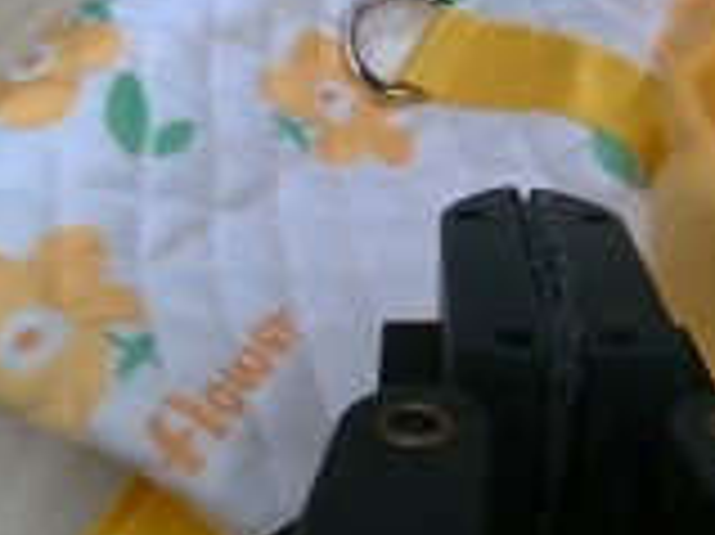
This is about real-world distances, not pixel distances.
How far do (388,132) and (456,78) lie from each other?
0.016m

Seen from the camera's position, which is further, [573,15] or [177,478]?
[573,15]

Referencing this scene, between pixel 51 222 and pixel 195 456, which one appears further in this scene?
pixel 51 222

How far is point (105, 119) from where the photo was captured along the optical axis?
157mm

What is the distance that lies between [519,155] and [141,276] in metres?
0.067

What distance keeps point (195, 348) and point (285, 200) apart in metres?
0.030

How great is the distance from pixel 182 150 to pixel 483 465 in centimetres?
10.4

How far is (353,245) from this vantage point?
0.521ft

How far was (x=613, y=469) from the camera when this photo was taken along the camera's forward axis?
0.257 ft

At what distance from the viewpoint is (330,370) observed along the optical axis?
142mm

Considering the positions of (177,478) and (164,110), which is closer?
(177,478)

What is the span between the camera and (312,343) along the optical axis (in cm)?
14.5

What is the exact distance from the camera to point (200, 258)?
0.154 m

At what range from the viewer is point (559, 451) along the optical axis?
0.262 ft

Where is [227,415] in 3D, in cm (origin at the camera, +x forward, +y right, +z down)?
(13.7, -1.8, 2.0)

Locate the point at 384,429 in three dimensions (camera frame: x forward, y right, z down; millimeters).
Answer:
(73, 2, 12)

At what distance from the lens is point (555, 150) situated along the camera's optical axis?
16.9 cm
